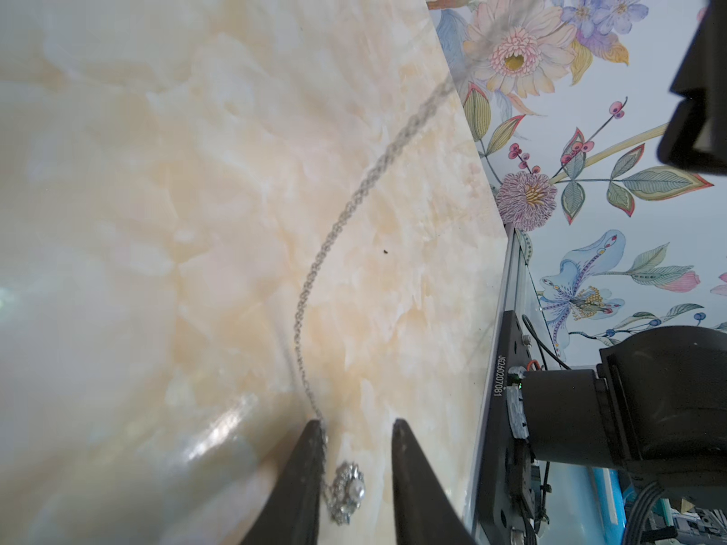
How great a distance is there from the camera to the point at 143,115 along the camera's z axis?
0.257 ft

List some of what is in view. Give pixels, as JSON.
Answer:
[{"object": "silver necklace", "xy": [316, 265]}]

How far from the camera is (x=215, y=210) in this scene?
0.292 ft

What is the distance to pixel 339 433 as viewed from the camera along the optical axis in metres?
0.111

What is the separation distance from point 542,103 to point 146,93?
1.571 ft

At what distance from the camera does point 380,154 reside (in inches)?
7.05

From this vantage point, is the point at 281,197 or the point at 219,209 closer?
the point at 219,209

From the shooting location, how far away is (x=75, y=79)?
0.068m

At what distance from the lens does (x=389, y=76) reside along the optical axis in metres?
0.214

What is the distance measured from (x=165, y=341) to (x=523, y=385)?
0.255 meters

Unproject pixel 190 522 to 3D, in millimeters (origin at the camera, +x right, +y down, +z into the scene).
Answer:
(-39, 53, 70)

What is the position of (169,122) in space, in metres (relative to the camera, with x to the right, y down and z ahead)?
(-0.054, -0.039, 0.083)

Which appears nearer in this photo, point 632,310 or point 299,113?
point 299,113

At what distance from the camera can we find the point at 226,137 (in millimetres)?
98

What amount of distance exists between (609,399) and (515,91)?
1.240ft

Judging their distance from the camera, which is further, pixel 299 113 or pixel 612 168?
pixel 612 168

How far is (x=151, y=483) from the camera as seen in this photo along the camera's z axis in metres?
0.065

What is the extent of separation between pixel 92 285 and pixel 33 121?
0.110 ft
